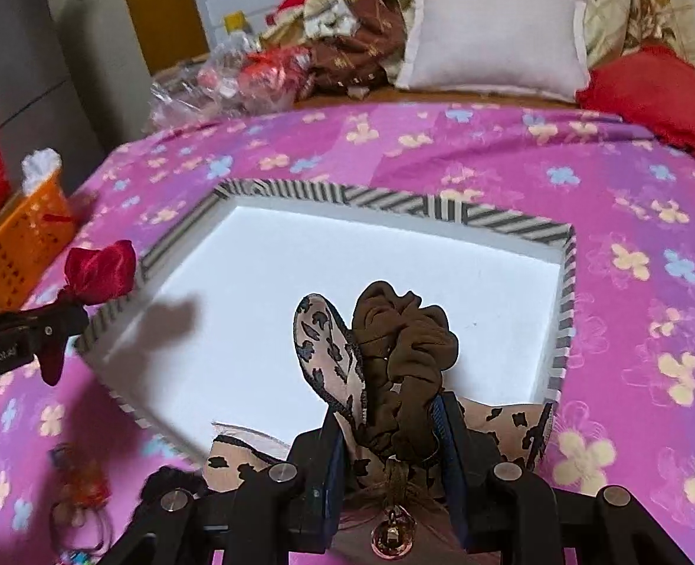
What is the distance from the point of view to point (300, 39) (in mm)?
790

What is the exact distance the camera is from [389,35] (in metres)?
0.677

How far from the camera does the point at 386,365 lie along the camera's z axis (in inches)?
4.92

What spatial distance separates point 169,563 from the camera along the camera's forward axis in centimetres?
4.5

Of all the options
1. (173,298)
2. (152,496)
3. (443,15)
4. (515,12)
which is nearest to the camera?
(152,496)

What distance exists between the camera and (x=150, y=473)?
0.188 metres

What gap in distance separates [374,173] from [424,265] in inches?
5.20

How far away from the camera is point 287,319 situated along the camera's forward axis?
0.252 m

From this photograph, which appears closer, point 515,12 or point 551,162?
point 551,162

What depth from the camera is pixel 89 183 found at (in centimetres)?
59.8

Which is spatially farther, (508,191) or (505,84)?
(505,84)

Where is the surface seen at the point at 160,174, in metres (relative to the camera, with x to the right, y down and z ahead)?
(-0.330, -0.192, 0.558)

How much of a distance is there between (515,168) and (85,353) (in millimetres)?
445

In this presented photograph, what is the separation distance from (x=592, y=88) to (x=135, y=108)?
5.375 ft

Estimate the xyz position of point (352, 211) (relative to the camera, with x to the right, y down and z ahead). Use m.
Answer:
(0.004, -0.060, 0.303)

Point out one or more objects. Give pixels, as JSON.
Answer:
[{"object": "black scrunchie", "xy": [165, 482]}, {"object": "red cushion", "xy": [678, 110]}]

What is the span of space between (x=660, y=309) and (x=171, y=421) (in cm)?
35.1

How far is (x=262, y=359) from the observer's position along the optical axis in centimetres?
23.3
